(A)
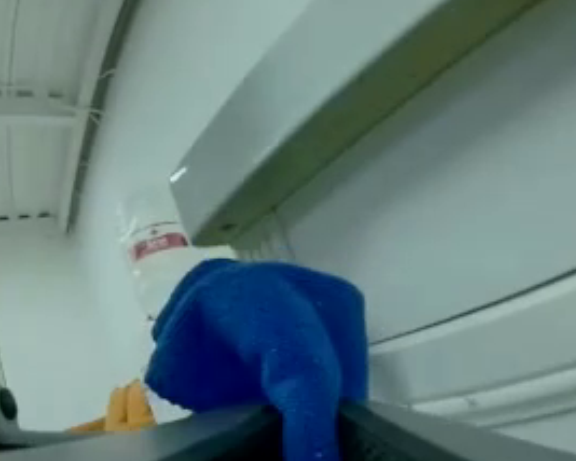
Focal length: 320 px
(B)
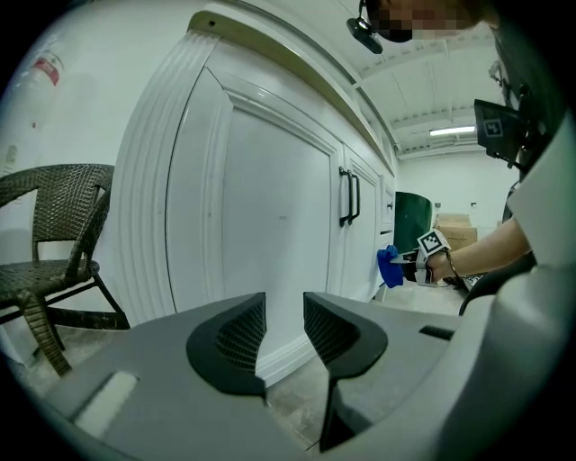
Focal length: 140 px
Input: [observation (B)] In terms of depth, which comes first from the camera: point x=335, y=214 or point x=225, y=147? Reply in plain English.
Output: Comparing how far point x=335, y=214 and point x=225, y=147 are from the camera, the nearer is point x=225, y=147.
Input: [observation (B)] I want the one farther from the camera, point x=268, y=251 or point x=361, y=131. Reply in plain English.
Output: Of point x=268, y=251 and point x=361, y=131, the one farther from the camera is point x=361, y=131.
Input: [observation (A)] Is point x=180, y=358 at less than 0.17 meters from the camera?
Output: Yep
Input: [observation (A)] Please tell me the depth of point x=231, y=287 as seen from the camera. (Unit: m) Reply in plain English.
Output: In camera coordinates, point x=231, y=287 has a depth of 0.1 meters.
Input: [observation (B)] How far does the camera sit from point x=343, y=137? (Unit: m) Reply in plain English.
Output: In camera coordinates, point x=343, y=137 has a depth of 0.3 meters.
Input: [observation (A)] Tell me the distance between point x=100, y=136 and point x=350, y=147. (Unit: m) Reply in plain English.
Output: The actual distance between point x=100, y=136 and point x=350, y=147 is close to 2.8 meters.
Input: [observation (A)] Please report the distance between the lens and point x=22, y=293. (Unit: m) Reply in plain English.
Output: Along the camera's viewing axis, point x=22, y=293 is 2.9 meters out.
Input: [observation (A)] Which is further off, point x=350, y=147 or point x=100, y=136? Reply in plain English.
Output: Of point x=350, y=147 and point x=100, y=136, the one with the larger depth is point x=100, y=136.
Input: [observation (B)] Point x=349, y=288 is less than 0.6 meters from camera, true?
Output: Yep
